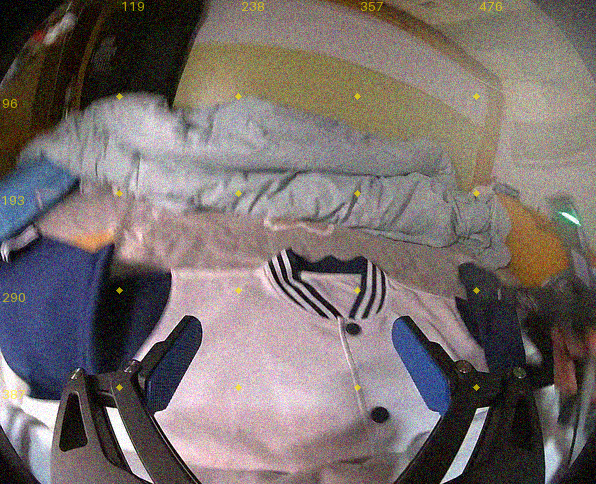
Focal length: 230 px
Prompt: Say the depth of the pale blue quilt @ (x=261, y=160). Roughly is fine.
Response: 45 cm

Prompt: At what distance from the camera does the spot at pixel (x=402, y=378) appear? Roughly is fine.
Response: 18 cm

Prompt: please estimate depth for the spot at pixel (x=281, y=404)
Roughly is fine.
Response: 15 cm

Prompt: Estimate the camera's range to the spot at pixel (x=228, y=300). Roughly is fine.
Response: 26 cm

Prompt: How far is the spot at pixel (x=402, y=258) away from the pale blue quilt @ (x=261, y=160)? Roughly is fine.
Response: 36 cm

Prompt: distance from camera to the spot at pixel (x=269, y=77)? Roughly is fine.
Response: 66 cm

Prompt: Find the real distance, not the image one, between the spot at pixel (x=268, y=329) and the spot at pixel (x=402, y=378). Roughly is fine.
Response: 15 cm

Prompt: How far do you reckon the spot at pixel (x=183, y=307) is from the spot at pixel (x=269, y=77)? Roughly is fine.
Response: 83 cm

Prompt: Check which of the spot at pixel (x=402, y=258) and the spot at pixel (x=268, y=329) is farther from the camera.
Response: the spot at pixel (x=402, y=258)

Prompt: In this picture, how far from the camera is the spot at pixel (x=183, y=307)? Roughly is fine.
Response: 23 cm

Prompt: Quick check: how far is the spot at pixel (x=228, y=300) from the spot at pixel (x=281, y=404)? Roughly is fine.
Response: 14 cm

